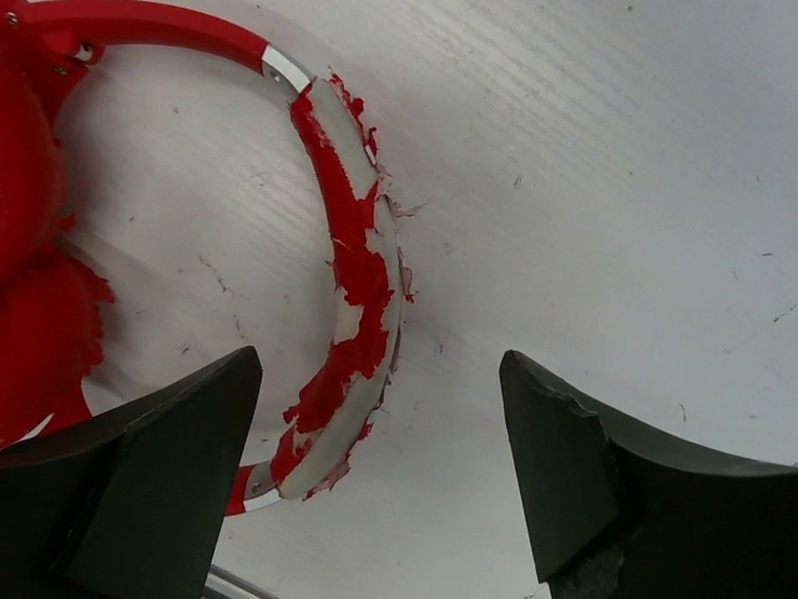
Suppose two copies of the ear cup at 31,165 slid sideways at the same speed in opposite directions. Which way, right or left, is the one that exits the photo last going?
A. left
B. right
B. right
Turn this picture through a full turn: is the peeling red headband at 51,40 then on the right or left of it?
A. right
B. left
B. left
